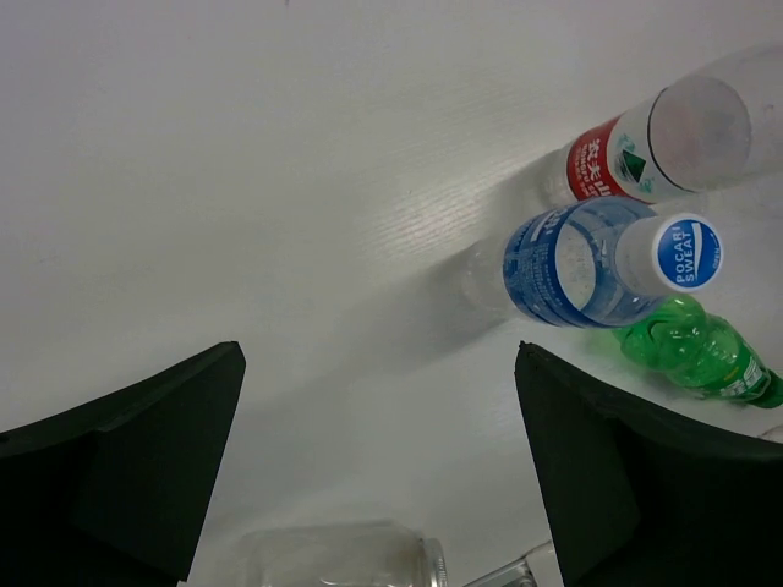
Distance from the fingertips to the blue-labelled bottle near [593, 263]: 110 mm.
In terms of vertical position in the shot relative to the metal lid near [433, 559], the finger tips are further up.
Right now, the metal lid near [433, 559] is 240 mm from the gripper tips.
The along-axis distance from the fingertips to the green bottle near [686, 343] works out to 103 mm.
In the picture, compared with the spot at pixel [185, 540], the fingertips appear higher.
